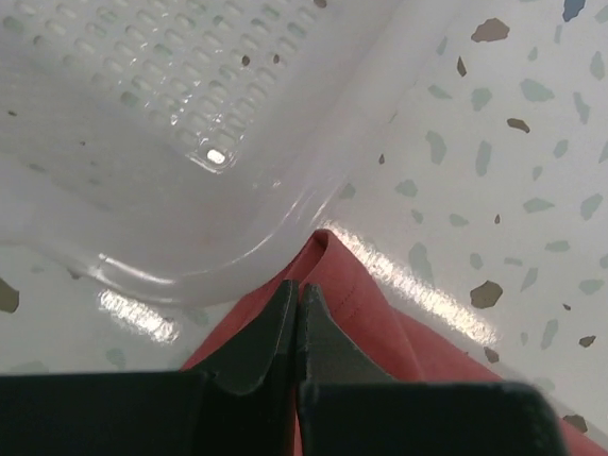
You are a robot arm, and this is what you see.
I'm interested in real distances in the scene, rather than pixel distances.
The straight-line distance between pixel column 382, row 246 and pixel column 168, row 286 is 108 millimetres.
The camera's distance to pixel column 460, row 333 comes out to 220 millimetres.
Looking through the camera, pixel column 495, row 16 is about 220 millimetres away.
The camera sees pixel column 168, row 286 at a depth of 196 millimetres.
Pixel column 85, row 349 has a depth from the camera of 209 millimetres.
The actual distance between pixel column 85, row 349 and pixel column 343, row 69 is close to 192 millimetres.
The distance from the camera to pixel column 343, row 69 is 216 millimetres.
